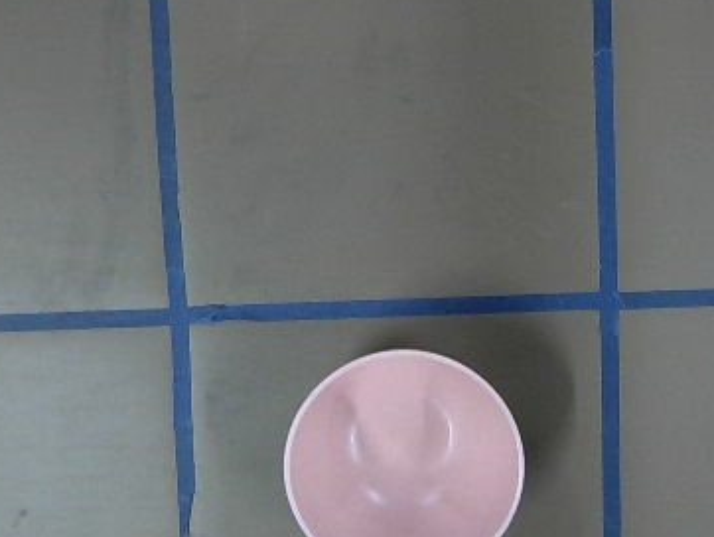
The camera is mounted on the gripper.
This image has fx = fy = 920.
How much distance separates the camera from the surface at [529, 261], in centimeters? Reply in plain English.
About 49.3cm.

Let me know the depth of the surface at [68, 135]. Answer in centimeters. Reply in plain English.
It's about 50.0cm away.

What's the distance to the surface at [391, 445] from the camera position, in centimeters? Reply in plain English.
That's 51.0cm.

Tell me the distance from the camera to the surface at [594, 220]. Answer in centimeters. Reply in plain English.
Around 48.7cm.

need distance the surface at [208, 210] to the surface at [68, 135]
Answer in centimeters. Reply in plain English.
It comes to 8.5cm.

